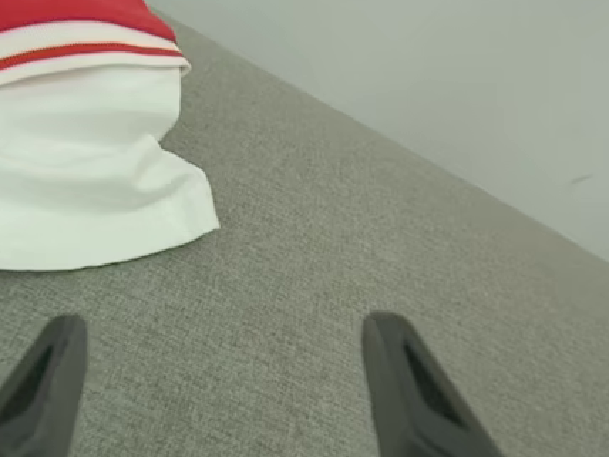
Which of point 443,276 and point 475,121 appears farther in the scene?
point 475,121

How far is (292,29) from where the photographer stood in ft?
1.901

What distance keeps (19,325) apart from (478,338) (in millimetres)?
189

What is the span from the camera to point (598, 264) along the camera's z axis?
47.8cm

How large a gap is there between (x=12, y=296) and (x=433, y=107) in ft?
1.567

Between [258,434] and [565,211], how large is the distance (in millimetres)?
523

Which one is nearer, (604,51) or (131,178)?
(131,178)

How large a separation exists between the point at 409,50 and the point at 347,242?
0.333 metres

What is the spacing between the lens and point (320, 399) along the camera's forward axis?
0.730 ft

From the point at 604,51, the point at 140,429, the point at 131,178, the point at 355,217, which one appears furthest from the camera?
the point at 604,51

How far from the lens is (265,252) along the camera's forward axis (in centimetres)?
26.4

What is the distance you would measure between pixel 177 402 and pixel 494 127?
48.6cm

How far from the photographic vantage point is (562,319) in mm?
355

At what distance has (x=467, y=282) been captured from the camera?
1.083 ft

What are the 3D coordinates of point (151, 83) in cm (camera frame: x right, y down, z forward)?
(-5.4, -5.1, 24.1)

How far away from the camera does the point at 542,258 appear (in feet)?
1.354

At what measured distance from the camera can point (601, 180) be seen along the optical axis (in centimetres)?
64.1

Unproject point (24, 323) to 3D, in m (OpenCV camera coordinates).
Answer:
(-0.079, 0.027, 0.187)

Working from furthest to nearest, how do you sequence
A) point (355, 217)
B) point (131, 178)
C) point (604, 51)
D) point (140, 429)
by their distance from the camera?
point (604, 51), point (355, 217), point (131, 178), point (140, 429)

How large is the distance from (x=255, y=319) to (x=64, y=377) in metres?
0.142

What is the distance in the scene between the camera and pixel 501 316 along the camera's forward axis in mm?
322

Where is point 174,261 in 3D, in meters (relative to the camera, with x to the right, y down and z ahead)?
(-0.045, 0.011, 0.234)
